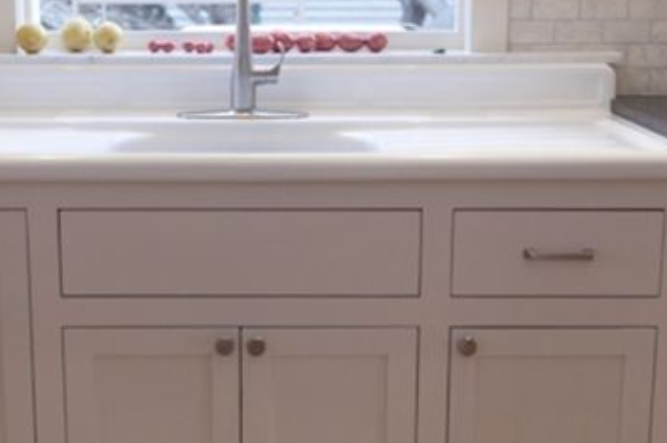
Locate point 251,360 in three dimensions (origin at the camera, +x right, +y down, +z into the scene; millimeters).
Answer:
(-136, 230, 2071)

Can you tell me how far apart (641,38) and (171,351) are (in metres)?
1.28

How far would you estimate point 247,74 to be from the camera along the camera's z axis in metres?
2.51

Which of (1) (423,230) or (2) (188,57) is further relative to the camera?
(2) (188,57)

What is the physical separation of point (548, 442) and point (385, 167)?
55 centimetres

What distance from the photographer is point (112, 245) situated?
202 centimetres

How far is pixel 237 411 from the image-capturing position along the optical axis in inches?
82.3

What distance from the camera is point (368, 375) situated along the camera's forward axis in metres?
2.10

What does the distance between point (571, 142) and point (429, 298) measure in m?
0.48

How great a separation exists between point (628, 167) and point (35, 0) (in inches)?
53.8

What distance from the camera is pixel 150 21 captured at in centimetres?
279

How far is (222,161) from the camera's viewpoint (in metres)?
1.99

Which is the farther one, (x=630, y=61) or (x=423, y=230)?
(x=630, y=61)

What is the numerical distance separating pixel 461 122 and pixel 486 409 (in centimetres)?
71

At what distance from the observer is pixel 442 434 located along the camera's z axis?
6.95 feet

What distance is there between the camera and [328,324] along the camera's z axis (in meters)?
2.07

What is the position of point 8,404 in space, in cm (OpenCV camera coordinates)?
(-54, 30, 207)

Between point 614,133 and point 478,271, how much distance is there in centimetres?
53

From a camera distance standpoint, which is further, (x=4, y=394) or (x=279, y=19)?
(x=279, y=19)

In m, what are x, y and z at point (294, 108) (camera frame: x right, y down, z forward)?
(-0.08, -0.24, 2.65)

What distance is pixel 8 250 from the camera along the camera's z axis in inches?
79.1
